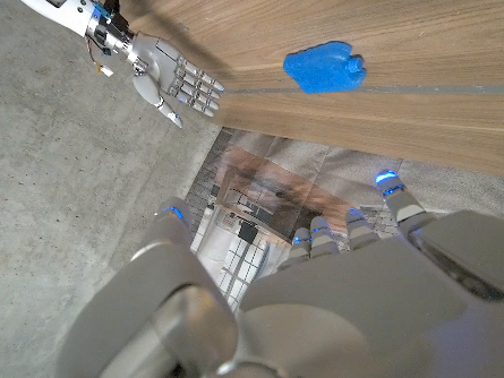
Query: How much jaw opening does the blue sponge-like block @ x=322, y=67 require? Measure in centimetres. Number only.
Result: 7.9
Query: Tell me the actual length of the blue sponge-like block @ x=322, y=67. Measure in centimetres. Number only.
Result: 12.6
